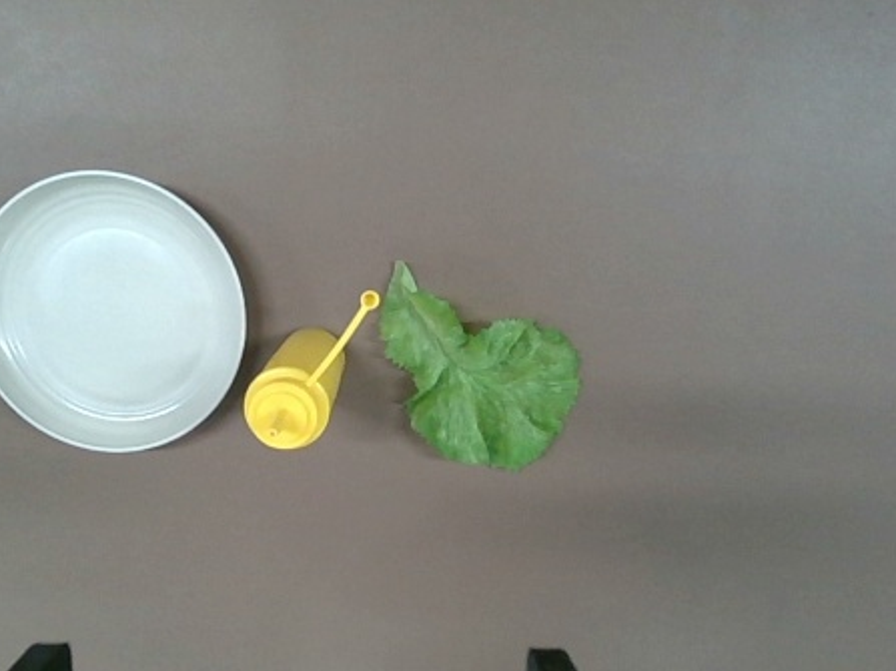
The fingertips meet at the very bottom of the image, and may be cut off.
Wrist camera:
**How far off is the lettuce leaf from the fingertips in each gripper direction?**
113 mm right, then 11 mm up, then 385 mm forward

